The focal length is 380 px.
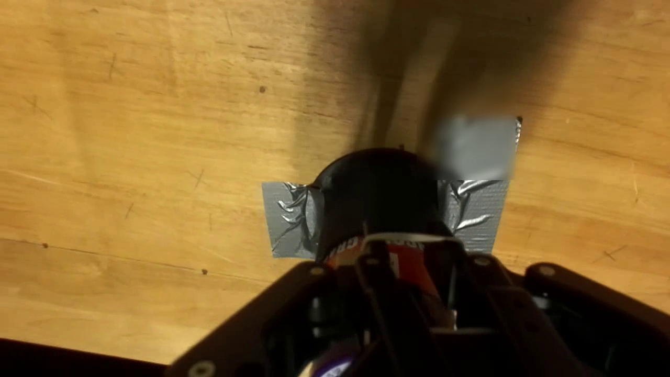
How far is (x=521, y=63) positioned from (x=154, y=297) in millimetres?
339

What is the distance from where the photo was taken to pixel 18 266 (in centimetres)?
33.7

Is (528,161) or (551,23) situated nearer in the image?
(551,23)

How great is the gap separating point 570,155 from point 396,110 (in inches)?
4.40

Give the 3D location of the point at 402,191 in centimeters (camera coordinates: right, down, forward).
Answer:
(3.7, 0.0, 21.6)

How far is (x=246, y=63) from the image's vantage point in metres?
0.223

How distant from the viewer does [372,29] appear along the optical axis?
8.15 inches

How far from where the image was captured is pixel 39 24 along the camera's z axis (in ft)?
0.723

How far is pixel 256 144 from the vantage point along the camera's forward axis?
0.251 m

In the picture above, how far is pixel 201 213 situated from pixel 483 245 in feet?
0.686

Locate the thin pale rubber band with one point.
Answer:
(413, 237)

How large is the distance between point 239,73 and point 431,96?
11.3 cm

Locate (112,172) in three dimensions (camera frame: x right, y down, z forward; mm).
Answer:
(-160, -13, 273)

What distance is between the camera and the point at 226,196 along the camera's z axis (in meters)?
0.276

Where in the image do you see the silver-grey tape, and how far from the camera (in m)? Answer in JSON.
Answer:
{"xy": [479, 225], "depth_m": 0.271}

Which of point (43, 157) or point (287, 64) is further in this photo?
point (43, 157)

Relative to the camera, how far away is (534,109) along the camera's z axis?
224mm

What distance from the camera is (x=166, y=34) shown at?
21.7 cm

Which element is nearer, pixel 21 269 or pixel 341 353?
pixel 341 353
